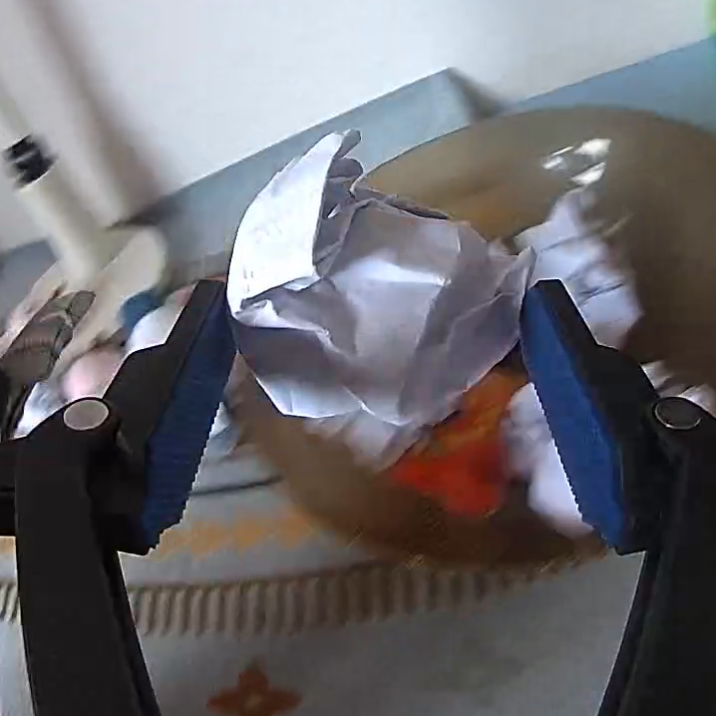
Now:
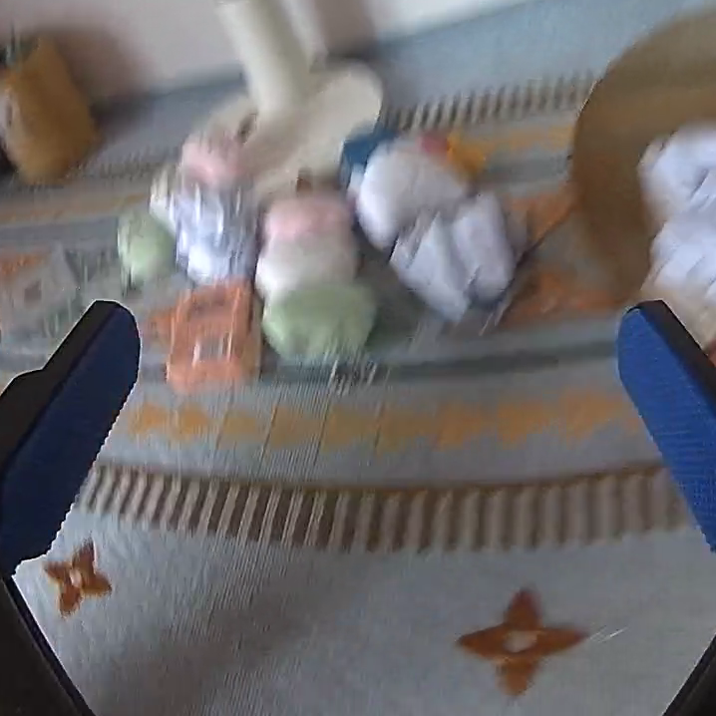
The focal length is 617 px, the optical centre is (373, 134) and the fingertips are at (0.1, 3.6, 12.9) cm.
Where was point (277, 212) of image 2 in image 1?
[78, 369]
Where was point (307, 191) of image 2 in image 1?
[100, 348]
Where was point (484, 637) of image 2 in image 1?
[227, 701]
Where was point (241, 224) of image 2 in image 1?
[55, 381]
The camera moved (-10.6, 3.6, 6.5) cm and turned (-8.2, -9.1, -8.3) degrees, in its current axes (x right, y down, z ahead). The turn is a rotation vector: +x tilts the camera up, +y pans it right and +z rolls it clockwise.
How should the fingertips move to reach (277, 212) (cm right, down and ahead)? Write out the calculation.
Match in image 1: (78, 369)
Lens distortion: too large to triangulate
Depth: about 34.3 cm
Right of the camera = (x - centre x) * depth / focal length = (277 - 373) * 34.3 / 617 = -5.3 cm
Down from the camera = (y - centre y) * depth / focal length = (212 - 134) * 34.3 / 617 = 4.3 cm
From the fingertips = (right, down, depth) - fingertips = (-5.3, 4.3, 34.3) - (0.1, 3.6, 12.9) = (-5.4, 0.7, 21.4) cm
Between the fingers? no
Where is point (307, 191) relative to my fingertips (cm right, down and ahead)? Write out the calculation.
Match in image 1: (100, 348)
Lens distortion: too large to triangulate
Depth: about 35.6 cm
Right of the camera = (x - centre x) * depth / focal length = (307 - 373) * 35.6 / 617 = -3.8 cm
Down from the camera = (y - centre y) * depth / focal length = (191 - 134) * 35.6 / 617 = 3.3 cm
From the fingertips = (right, down, depth) - fingertips = (-3.8, 3.3, 35.6) - (0.1, 3.6, 12.9) = (-3.9, -0.3, 22.7) cm
Between the fingers? no
